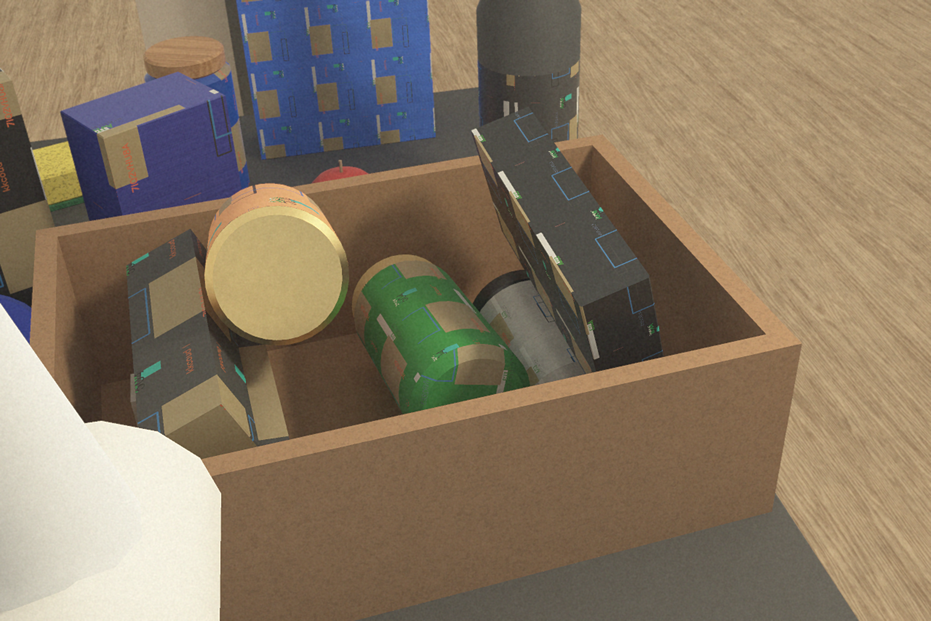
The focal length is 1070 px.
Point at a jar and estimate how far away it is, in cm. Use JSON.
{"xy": [430, 337], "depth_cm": 60.1}
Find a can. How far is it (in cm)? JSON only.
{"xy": [274, 265], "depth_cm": 55.2}
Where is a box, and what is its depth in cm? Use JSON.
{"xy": [185, 354], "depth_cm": 55.2}
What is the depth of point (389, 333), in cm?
63.2
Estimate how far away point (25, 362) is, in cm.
27.9
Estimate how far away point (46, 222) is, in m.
0.739
